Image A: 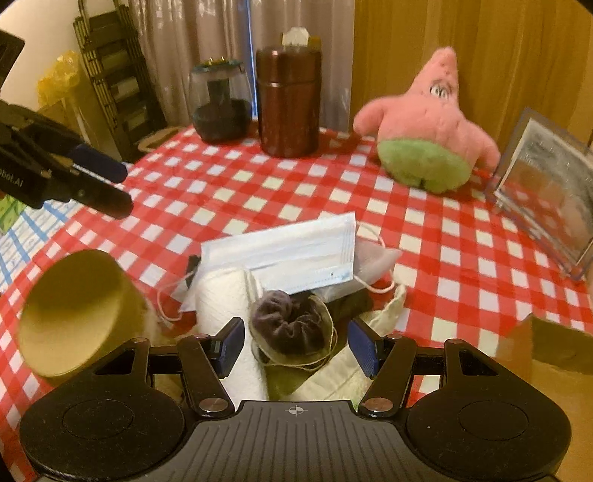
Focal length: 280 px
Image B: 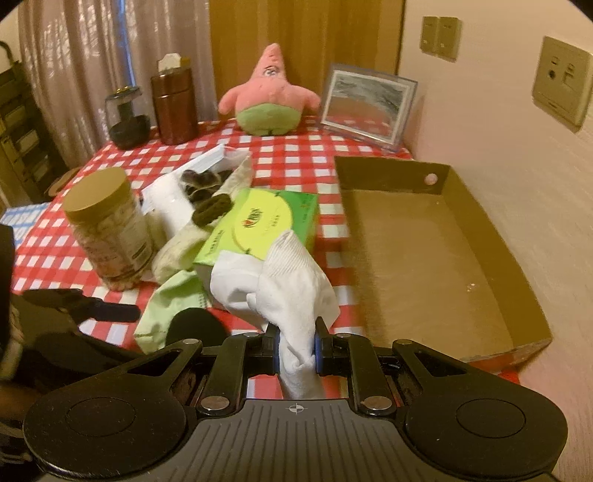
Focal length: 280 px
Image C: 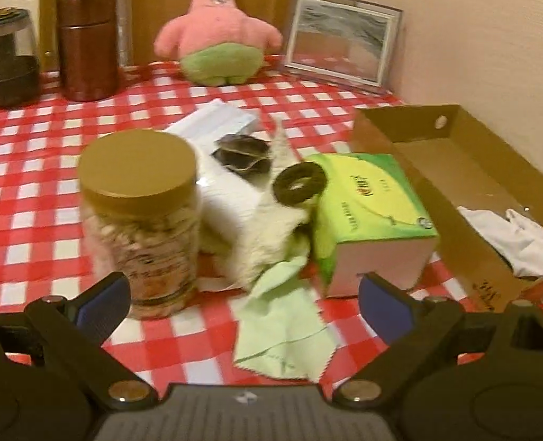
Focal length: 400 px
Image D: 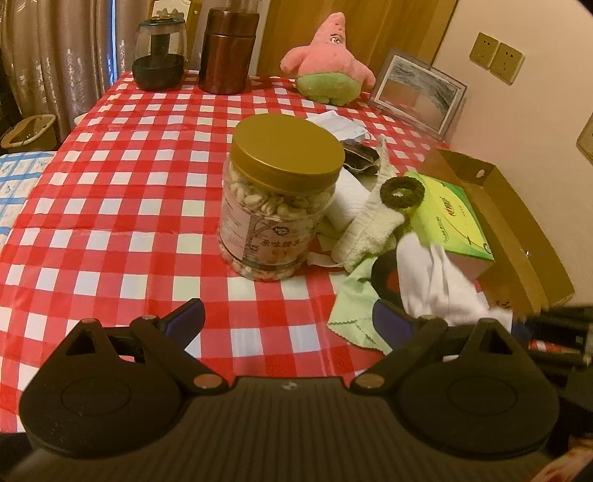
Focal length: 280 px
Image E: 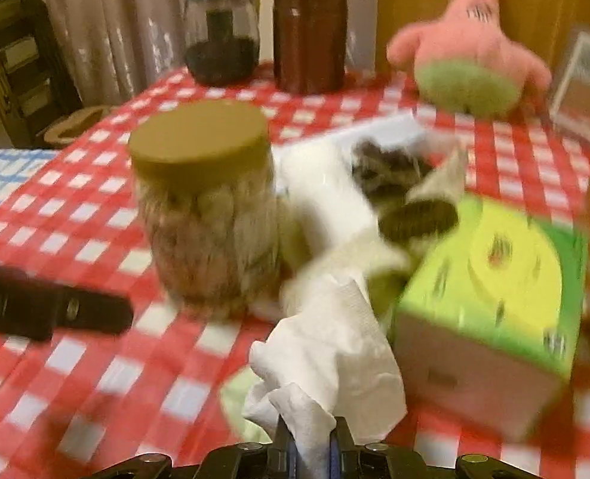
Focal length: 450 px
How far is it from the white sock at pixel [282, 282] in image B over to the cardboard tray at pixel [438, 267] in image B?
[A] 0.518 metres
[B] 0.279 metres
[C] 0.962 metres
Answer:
[B] 0.279 metres
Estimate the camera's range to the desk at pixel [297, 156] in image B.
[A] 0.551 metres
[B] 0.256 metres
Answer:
[A] 0.551 metres
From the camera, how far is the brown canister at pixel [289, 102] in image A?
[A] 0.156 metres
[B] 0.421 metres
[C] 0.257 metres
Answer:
[B] 0.421 metres
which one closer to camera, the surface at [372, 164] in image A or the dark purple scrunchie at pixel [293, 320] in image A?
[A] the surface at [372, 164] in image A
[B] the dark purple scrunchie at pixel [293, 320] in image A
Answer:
[B] the dark purple scrunchie at pixel [293, 320] in image A
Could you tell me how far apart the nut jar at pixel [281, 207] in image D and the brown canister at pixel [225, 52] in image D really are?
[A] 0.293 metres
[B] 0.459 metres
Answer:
[B] 0.459 metres
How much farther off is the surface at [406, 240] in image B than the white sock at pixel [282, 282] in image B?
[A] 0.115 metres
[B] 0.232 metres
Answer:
[B] 0.232 metres
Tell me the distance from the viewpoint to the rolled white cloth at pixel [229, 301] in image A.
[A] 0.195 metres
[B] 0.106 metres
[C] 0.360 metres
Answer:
[A] 0.195 metres
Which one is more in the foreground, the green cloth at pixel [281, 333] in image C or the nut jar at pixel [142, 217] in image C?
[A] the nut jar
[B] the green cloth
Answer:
[A] the nut jar
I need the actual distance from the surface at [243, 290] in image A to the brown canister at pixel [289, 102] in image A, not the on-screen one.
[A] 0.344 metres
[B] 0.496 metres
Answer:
[A] 0.344 metres
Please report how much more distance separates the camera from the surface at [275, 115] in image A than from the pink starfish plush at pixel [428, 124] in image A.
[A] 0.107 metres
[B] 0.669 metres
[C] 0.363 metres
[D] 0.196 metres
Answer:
[A] 0.107 metres
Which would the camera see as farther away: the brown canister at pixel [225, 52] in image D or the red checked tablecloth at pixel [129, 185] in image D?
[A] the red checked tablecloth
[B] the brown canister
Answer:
[B] the brown canister
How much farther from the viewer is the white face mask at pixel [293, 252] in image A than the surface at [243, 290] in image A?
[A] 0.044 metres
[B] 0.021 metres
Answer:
[A] 0.044 metres
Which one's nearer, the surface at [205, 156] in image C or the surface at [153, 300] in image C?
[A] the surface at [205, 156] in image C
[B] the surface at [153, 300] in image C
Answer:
[B] the surface at [153, 300] in image C
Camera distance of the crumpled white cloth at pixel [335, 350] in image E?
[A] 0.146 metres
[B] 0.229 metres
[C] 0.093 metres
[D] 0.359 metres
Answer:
[A] 0.146 metres
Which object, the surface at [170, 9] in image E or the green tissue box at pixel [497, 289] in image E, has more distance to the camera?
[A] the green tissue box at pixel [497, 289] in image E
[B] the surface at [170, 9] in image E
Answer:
[B] the surface at [170, 9] in image E
